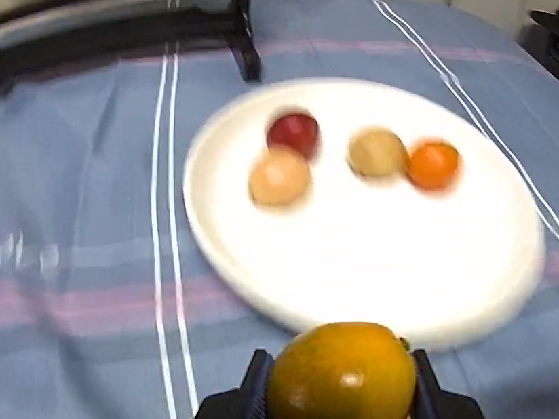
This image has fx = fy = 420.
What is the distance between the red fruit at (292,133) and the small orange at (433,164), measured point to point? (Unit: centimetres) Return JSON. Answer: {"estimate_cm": 11}
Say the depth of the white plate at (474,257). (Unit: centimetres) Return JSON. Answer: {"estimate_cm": 29}
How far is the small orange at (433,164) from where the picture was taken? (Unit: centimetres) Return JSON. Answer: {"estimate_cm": 30}
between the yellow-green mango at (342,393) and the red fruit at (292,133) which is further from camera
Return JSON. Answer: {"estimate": "red fruit"}
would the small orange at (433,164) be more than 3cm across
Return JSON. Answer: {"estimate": true}
